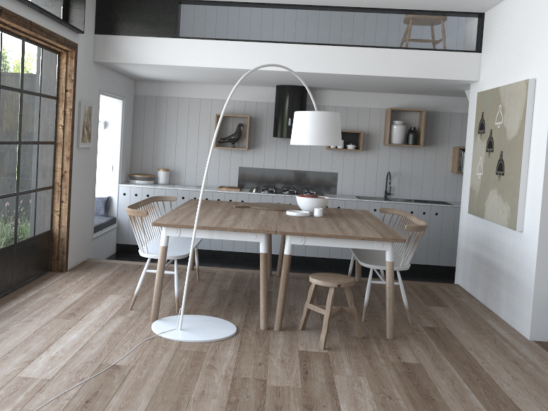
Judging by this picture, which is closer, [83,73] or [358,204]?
[83,73]

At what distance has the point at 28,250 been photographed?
5.52 metres

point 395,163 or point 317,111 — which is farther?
point 395,163

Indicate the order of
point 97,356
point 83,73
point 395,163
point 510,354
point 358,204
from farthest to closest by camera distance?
point 395,163
point 358,204
point 83,73
point 510,354
point 97,356

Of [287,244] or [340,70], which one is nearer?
[287,244]

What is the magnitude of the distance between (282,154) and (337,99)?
1044 mm

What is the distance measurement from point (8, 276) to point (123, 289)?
99 centimetres

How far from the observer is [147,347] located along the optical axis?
4.11m

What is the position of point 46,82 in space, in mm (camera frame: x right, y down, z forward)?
(-2104, -1136, 5617)

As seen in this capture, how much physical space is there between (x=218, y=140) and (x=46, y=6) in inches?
134

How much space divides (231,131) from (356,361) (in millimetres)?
4867

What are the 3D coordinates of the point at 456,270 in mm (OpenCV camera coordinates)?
(1983, 706, 6934)

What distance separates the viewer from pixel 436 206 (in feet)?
26.1

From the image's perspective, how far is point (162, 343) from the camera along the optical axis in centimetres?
422

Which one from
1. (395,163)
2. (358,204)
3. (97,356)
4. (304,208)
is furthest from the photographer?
(395,163)

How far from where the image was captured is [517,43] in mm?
5461

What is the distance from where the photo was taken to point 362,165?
847 cm

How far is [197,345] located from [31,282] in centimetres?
219

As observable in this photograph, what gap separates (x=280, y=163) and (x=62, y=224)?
131 inches

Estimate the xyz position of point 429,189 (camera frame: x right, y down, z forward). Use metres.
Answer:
(2.08, -0.22, 8.49)

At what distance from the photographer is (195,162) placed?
8.49 meters

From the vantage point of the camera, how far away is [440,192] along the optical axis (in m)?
8.49

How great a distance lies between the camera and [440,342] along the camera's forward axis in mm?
4694
